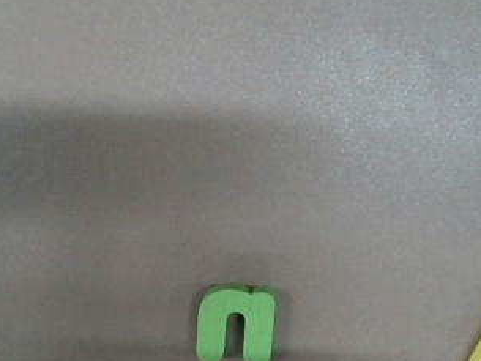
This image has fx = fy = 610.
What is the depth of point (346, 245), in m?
0.190
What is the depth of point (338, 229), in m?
0.190
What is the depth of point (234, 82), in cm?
18.4
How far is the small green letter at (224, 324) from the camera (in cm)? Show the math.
Actual span: about 2.3 cm
Edges: (197, 323), (273, 328)
Span in the image = sqrt((273 - 197)^2 + (328 - 323)^2) = 76 px
Distance = focal length * actual span / span in the image = 610 * 2.3 / 76 = 18.5 cm
